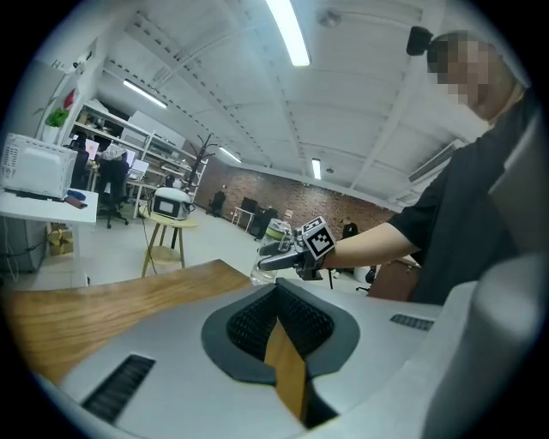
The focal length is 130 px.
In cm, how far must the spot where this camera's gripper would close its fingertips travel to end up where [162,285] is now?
44.7

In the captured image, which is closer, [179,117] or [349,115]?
[349,115]

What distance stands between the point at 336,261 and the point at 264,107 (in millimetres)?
2885

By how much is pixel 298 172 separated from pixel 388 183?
3003 millimetres

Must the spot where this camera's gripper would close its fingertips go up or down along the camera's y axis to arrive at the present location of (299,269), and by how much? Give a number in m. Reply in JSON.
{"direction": "down", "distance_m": 0.070}

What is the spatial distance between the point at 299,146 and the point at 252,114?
1.35 metres

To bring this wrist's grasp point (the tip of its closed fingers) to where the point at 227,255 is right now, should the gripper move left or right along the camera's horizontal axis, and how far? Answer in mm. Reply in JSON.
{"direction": "left", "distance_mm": 937}

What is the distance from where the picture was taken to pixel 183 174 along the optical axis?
132.52 inches

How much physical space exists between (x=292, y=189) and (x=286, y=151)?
144.4 centimetres

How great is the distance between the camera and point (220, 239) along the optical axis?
293.6 centimetres

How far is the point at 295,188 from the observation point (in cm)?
460.5

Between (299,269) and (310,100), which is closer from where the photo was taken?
(299,269)

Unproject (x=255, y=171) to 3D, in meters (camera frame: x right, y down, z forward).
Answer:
(-0.825, -1.897, 5.020)

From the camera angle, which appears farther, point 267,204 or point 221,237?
point 267,204

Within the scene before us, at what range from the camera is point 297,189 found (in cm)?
458.3

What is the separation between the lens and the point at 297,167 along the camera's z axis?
4.35m

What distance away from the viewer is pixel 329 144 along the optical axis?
253.8 centimetres

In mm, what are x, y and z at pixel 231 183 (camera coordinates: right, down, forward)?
(-1865, -1503, 5172)

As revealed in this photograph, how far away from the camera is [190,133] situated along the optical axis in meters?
3.42

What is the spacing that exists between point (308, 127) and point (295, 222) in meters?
2.99

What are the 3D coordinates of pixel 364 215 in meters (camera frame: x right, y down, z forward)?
(3.043, -0.108, 3.954)

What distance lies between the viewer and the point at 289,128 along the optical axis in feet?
7.40

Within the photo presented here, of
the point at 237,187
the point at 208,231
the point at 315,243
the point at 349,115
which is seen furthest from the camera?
the point at 237,187

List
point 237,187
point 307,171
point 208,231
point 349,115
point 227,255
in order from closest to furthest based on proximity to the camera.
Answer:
1. point 349,115
2. point 227,255
3. point 208,231
4. point 307,171
5. point 237,187

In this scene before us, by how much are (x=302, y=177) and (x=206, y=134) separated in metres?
3.68

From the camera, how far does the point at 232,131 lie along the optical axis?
324.6cm

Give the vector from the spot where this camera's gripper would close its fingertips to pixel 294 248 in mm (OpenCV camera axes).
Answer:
(37, 17, 193)
